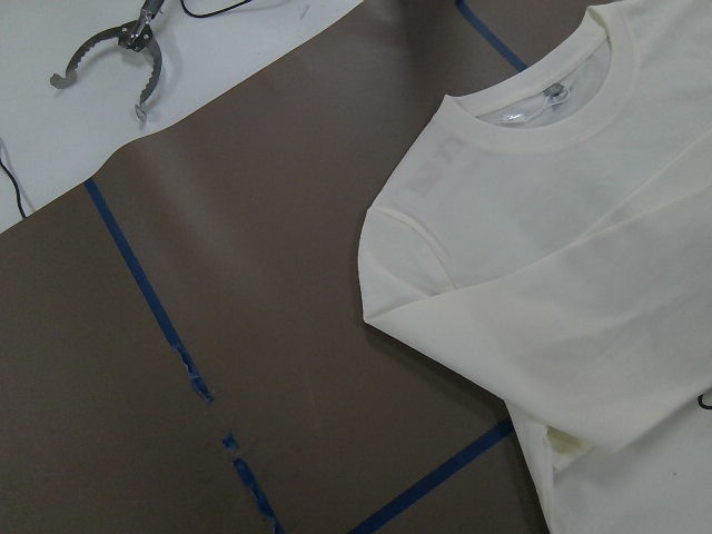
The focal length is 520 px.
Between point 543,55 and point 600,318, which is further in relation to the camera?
point 543,55

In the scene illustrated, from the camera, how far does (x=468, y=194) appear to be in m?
0.447

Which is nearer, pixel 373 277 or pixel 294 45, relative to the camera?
pixel 373 277

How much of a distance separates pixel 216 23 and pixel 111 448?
21.30 inches

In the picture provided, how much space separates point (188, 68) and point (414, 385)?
0.509 m

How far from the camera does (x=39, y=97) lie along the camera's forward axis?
0.678m

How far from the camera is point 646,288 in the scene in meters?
0.400

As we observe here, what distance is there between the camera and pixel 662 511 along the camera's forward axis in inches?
13.78

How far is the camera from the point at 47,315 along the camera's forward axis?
0.460 metres

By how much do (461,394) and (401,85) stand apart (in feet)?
0.953

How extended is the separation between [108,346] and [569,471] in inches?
14.91

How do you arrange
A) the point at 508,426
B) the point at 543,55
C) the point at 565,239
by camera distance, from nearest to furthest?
1. the point at 508,426
2. the point at 565,239
3. the point at 543,55

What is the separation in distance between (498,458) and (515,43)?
0.375m

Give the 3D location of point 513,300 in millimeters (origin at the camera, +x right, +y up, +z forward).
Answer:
(124, -24, 411)

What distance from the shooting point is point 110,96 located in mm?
661

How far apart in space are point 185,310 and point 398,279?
185mm

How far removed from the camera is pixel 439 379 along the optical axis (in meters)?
0.400

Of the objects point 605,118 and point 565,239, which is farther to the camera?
point 605,118

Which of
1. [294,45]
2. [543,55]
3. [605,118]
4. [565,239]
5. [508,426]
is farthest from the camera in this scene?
[294,45]

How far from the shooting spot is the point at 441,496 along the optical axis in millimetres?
372

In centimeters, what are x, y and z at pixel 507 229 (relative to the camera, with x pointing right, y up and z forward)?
(12.6, 3.4, 43.2)

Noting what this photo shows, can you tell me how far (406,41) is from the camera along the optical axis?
0.508 meters

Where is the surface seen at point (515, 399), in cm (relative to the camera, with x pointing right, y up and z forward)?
(11.8, -9.6, 38.3)
